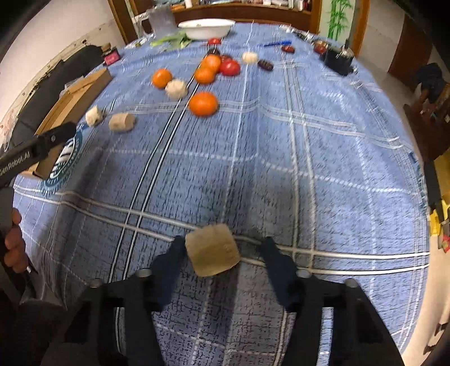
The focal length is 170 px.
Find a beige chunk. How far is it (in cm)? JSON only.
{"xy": [212, 249], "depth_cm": 10.0}
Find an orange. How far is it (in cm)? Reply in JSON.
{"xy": [203, 103], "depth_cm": 17.1}
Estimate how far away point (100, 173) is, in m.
0.172
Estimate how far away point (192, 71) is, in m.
0.245
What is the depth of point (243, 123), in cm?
17.8
